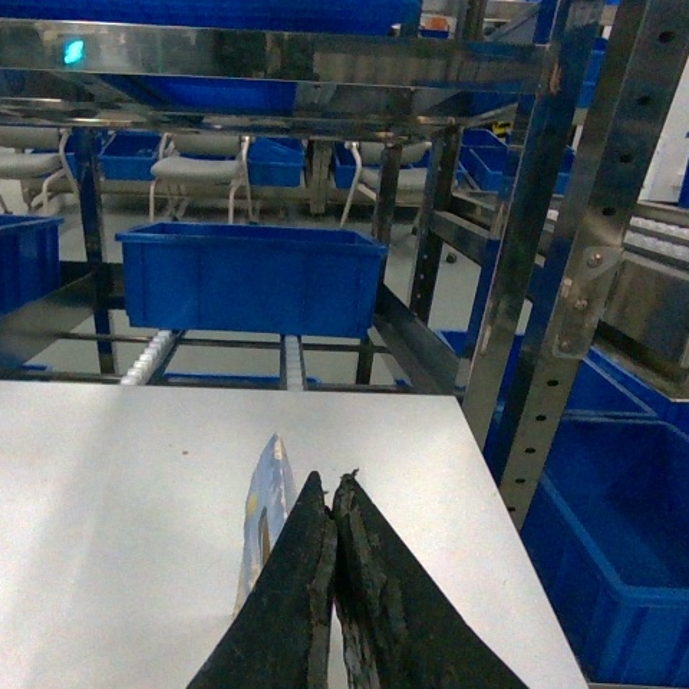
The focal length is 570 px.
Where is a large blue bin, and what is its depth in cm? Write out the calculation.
Position in the image: (313, 261)
Edges: (125, 273), (376, 284)
Span in pixels = √((376 - 125)² + (284 - 273)²) = 251 px
Physical span ≈ 44.8 cm
Depth = focal length · physical span / span in pixels = 570 · 44.8 / 251 = 101.7 cm
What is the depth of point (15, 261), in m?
1.107
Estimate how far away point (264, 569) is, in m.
0.075
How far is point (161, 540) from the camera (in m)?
0.433
